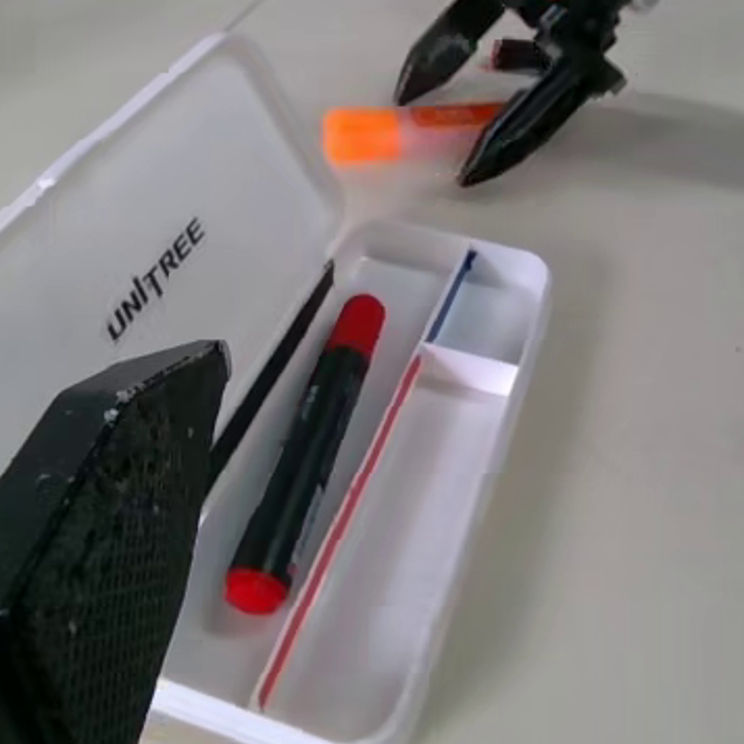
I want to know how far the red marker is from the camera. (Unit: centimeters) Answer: 25.7
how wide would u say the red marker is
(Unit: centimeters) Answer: 1.6
